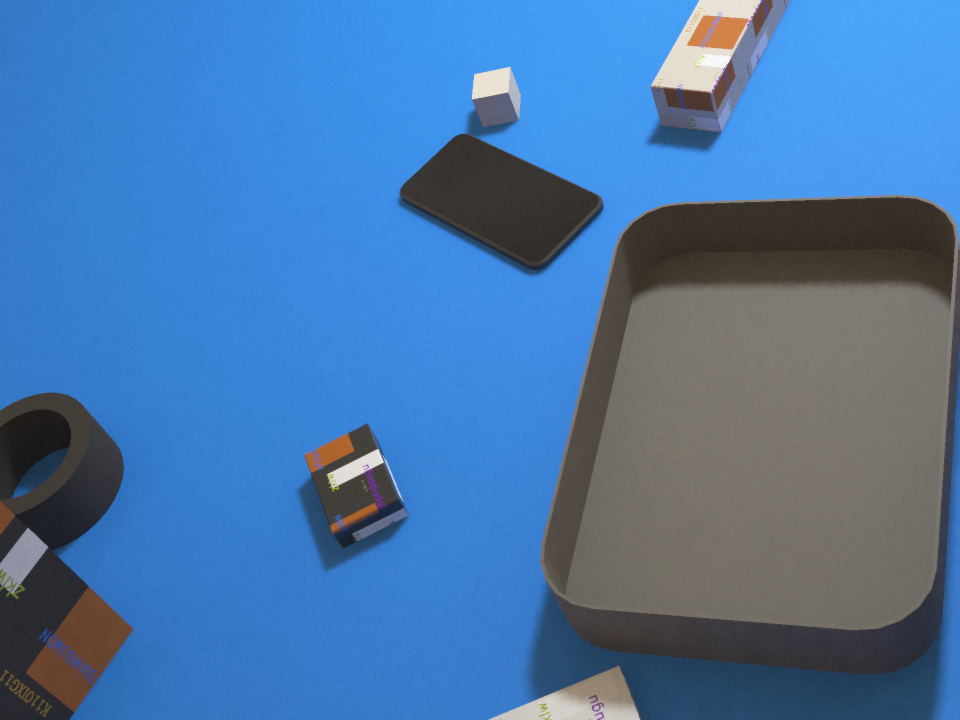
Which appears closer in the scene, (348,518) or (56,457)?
(348,518)

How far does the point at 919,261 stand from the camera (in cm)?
91.4

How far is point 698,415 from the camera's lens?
89.3 centimetres

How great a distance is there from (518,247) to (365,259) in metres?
0.128

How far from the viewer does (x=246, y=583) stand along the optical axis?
92.4 centimetres

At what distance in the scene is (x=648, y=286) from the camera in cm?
97.2

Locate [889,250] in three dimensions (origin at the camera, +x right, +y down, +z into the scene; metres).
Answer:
(0.269, -0.072, 0.927)

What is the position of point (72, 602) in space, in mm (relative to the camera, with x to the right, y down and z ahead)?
(-254, 151, 877)

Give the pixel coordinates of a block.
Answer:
(496, 97)

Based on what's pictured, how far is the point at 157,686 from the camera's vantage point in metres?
0.896

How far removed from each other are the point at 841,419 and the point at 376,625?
12.29 inches

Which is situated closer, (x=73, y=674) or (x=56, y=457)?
(x=73, y=674)

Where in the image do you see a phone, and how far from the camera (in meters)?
[502,201], 1.061 meters

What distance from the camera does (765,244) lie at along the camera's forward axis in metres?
0.953

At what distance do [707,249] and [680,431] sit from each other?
0.491ft

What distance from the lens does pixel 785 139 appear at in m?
1.022

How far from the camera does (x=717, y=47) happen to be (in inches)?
41.08

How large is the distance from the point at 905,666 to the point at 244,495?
452 millimetres

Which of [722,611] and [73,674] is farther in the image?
[73,674]
